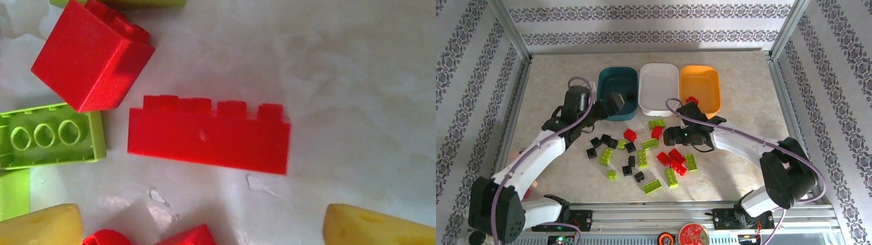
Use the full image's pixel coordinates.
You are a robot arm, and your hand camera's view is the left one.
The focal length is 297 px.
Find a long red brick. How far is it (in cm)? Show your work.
Location: (209, 137)
Edges: (129, 127), (289, 140)
Span in the image = √((289 − 129)² + (140 − 127)²) = 161 px
Real span ≈ 6.3 cm
Depth = focal length × real span ÷ span in the image = 297 × 6.3 ÷ 161 = 11.6 cm
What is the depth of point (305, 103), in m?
0.132
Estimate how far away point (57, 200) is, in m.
0.171
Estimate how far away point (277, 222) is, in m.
0.138
